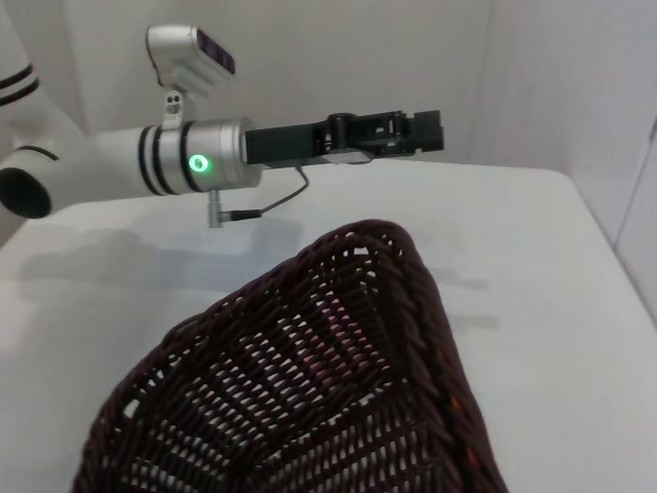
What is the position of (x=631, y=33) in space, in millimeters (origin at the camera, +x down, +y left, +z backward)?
(-224, -309, -655)

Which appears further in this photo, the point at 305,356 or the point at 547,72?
the point at 547,72

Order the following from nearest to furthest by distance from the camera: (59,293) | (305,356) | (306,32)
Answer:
(305,356) < (59,293) < (306,32)

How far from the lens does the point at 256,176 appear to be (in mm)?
561

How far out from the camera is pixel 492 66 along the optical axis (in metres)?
1.160

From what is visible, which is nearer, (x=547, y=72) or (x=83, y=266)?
(x=83, y=266)

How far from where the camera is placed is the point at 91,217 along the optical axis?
74.6cm

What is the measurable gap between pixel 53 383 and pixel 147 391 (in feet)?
0.551

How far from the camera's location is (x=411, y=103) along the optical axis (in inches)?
47.31

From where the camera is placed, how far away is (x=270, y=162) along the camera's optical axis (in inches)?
21.00

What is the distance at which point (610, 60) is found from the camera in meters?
0.704

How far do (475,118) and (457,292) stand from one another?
68.9 centimetres

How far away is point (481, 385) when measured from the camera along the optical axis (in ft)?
1.737

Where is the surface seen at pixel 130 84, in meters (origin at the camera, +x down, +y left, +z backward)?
(-0.307, 0.384, -1.177)

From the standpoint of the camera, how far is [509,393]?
52.2 centimetres

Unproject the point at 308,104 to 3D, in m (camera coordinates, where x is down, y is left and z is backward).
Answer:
(-0.281, 0.053, -1.216)

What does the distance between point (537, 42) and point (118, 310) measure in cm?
71.4

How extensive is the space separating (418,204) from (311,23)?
504mm

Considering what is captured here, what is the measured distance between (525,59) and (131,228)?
65.9 centimetres

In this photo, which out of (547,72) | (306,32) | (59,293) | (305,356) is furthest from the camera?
(306,32)

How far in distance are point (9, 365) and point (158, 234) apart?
8.91 inches

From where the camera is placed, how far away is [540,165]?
93.6cm
